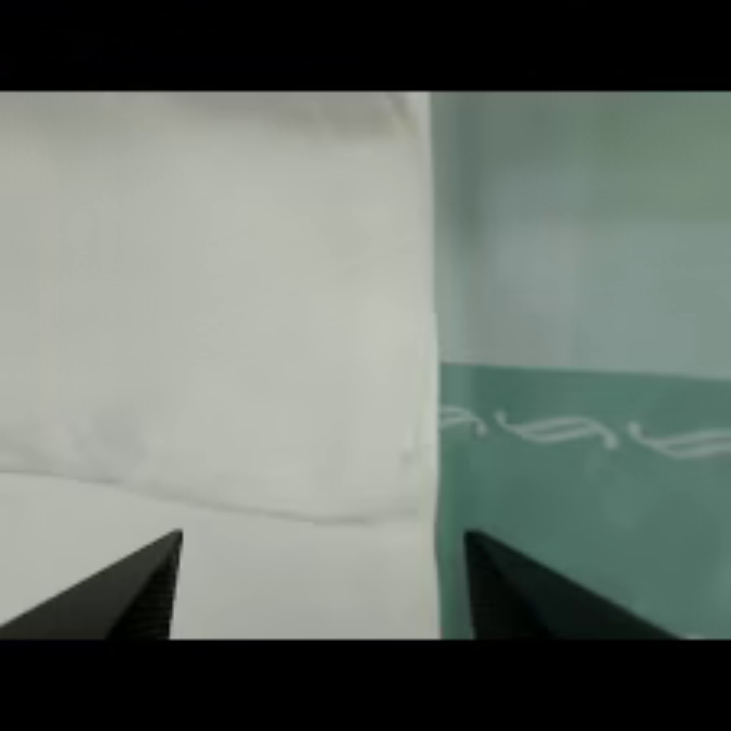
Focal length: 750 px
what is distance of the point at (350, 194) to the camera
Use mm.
212 millimeters.
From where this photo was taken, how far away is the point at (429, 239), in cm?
21.0 centimeters.
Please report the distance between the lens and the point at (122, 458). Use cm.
30.5 centimeters.
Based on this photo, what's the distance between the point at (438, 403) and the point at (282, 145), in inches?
3.6 inches.
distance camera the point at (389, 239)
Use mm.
215 millimeters.
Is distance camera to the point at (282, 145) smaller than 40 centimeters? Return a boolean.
True
